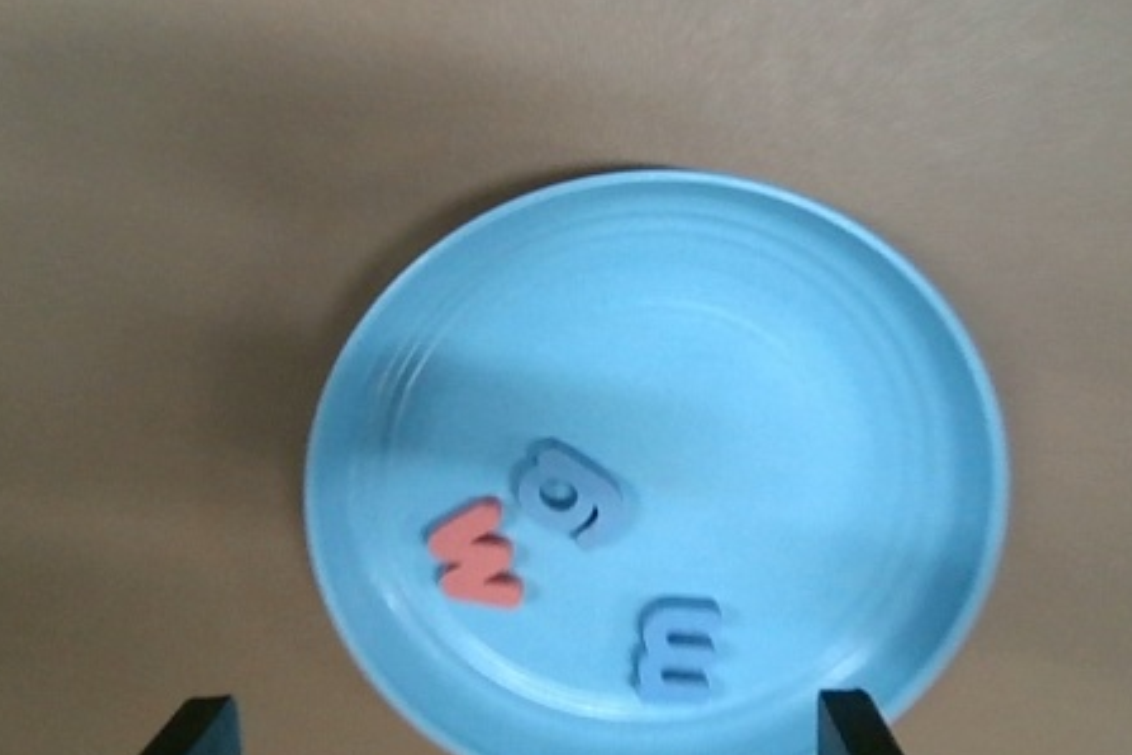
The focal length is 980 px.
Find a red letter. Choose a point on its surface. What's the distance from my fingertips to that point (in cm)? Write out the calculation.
Where the fingertips would meet: at (530, 705), depth ≈ 16.4 cm
Red letter: at (477, 556), depth ≈ 29.5 cm
Ahead = object depth − fingertip depth = 29.5 − 16.4 = 13.1 cm
Right of the fingertips ≈ -2.5 cm
Down from the fingertips ≈ 0.3 cm
Straight-line distance = √(ahead² + right² + down²) = √(13.1² + (-2.5)² + 0.3²) = 13.3 cm
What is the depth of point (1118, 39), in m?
0.265
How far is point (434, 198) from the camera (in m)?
0.274
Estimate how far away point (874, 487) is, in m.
0.294
